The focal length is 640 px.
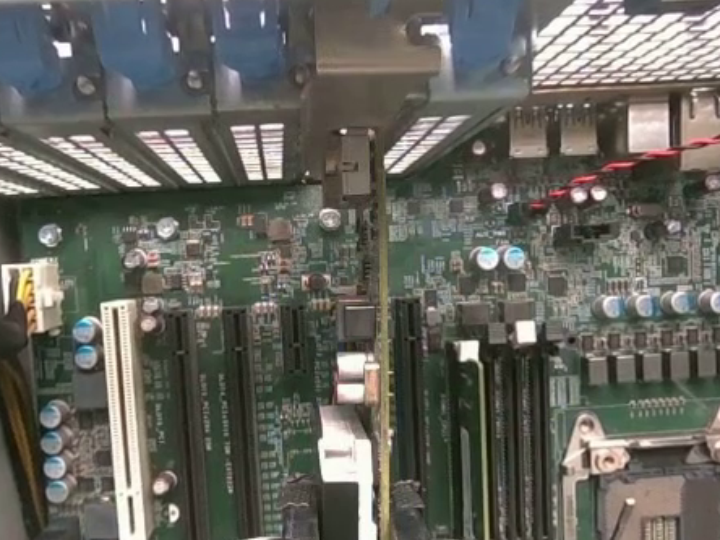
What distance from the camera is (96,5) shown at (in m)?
0.103

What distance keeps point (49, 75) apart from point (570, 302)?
0.193 metres

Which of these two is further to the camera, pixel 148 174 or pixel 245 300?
pixel 245 300

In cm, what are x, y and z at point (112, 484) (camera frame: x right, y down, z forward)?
(-9.1, 7.9, 22.4)

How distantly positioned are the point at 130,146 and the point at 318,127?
4.6 cm

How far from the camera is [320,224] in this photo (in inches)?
9.14

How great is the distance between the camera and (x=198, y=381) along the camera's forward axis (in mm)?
226

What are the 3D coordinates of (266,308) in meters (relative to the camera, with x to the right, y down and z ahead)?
(-0.034, 0.014, 0.230)

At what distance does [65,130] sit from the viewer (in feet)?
0.415

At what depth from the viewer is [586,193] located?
23.6 centimetres

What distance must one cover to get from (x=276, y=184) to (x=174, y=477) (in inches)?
4.46

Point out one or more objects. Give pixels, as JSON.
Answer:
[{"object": "thin black gpu card", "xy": [349, 474]}]

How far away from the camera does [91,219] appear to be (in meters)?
0.223

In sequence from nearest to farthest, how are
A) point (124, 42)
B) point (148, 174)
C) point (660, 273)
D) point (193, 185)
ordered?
point (124, 42)
point (148, 174)
point (193, 185)
point (660, 273)

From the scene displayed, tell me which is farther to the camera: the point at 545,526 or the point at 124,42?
the point at 545,526

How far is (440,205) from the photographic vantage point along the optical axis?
23.8cm

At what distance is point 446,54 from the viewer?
126 millimetres

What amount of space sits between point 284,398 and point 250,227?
0.208 ft
